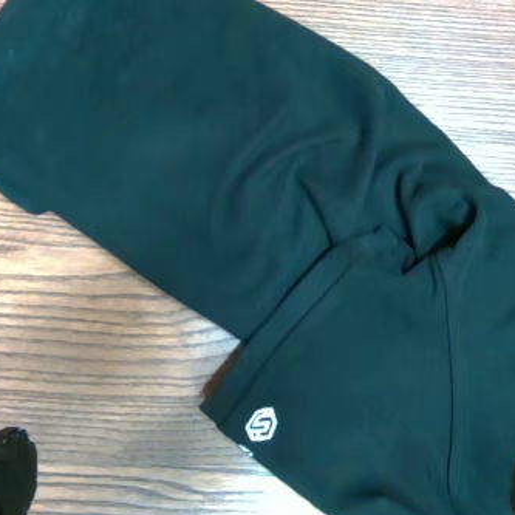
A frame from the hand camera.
Tell me the gap between the fingertips and the cloth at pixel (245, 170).
(A) 0.115 metres
(B) 0.226 metres
(C) 0.030 metres
(D) 0.059 metres
=> (B)
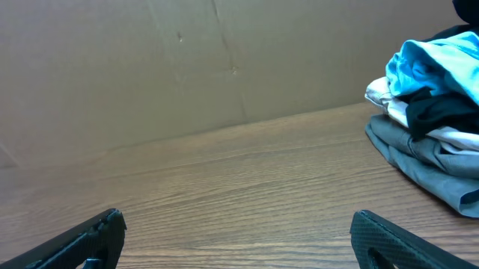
Tell me the gap between the fingertips and the black garment at pixel (439, 112).
(A) 0.747 metres
(B) 0.482 metres
(C) 1.159 metres
(D) 0.311 metres
=> (D)
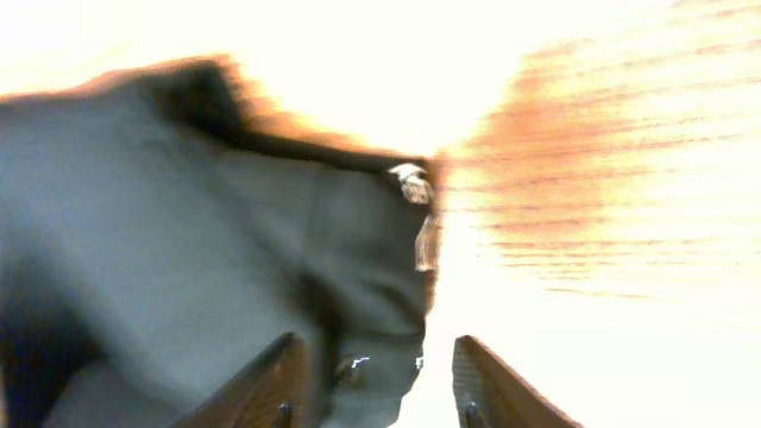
Tell me the gap between the fingertips and the garment at pixel (203, 239).
(A) 0.211 metres
(B) 0.103 metres
(C) 0.050 metres
=> (B)
